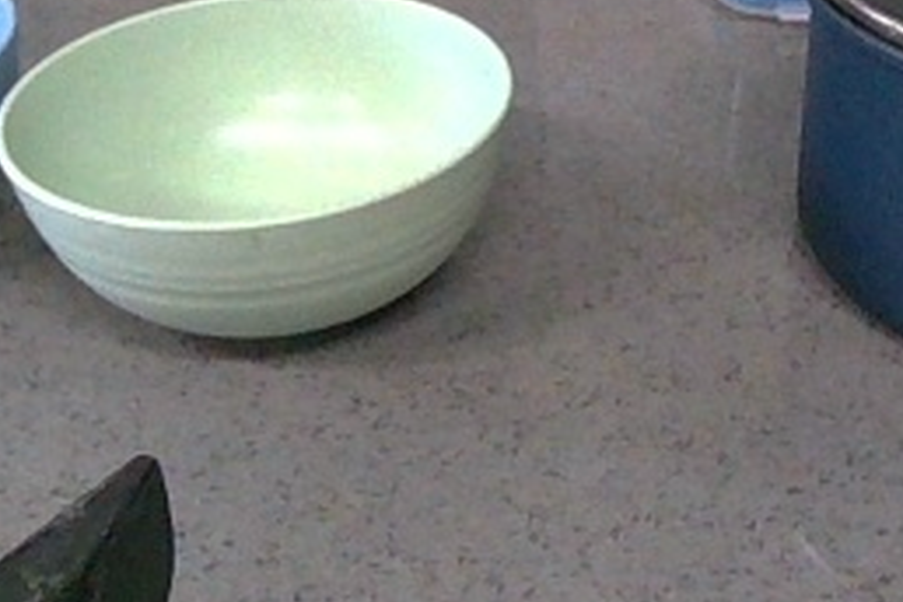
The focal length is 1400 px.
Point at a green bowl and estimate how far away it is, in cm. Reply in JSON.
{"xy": [246, 166], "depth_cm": 41.4}
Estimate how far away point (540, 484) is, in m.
0.315
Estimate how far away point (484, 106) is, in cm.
38.0
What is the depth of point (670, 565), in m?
0.294
